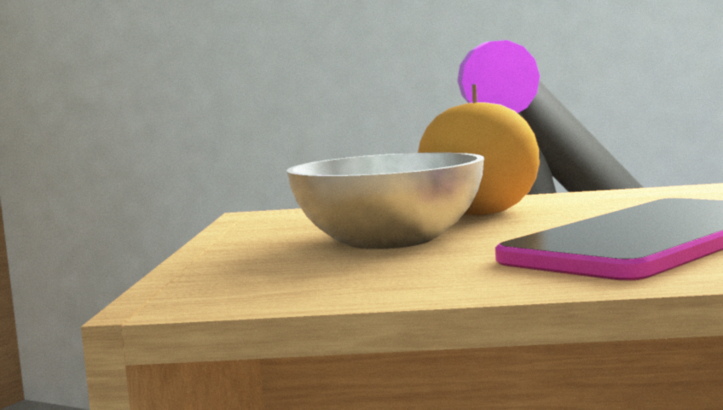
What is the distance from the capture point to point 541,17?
9.980 feet

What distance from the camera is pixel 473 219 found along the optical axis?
515 millimetres

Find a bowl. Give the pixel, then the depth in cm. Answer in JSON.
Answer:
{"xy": [387, 196], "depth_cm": 42.1}

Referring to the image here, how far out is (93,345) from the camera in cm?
34.1

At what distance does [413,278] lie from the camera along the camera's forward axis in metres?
0.383

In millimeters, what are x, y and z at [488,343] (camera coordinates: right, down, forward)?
(44, 48, 334)

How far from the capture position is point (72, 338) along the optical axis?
4.312 meters

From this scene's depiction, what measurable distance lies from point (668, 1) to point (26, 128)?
9.075ft

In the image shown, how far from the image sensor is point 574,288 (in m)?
0.350

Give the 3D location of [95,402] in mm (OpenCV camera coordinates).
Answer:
(-94, 70, 344)

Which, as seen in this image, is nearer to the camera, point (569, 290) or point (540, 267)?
point (569, 290)

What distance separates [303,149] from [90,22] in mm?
1128

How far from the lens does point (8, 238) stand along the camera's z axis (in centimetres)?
441.7

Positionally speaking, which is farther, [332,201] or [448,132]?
[448,132]

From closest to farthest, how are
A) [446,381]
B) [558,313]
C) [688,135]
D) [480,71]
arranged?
[558,313]
[446,381]
[480,71]
[688,135]

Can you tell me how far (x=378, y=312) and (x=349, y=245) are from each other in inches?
4.92

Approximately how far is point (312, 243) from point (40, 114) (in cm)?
397.8

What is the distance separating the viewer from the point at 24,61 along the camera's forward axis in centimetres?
419.0
